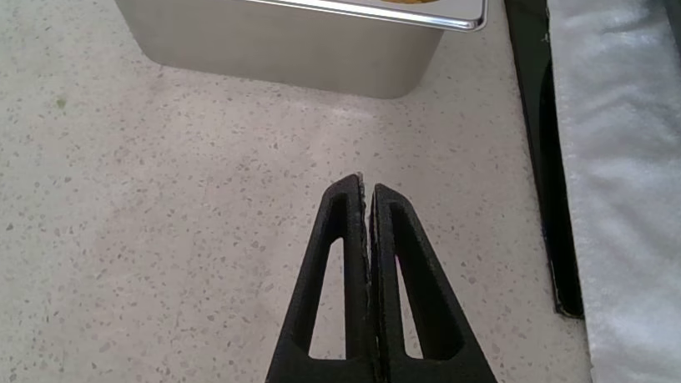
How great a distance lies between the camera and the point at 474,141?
34.6cm

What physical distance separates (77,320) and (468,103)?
270 mm

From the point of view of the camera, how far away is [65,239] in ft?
0.940

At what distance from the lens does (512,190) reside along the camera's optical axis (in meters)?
0.328

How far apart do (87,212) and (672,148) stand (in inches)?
13.90

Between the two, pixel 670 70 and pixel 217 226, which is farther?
pixel 670 70

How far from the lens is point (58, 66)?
0.357 meters

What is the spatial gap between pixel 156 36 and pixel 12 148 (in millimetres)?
111

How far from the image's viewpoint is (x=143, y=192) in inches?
12.08

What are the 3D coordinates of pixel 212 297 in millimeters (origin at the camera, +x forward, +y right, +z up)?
(276, -67, -55)

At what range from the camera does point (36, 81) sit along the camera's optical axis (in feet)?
1.143

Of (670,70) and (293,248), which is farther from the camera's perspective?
(670,70)

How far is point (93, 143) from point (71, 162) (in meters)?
0.017

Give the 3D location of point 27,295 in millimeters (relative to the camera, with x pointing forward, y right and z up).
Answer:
(269, -163, -54)

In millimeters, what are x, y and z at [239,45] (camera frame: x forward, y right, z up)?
(331, -62, 89)

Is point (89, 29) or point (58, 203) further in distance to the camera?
point (89, 29)

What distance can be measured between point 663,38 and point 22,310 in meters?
0.444

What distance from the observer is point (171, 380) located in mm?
253

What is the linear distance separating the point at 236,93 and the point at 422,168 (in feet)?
0.426

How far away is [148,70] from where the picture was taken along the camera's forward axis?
0.359 meters

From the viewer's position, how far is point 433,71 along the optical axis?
0.380 metres
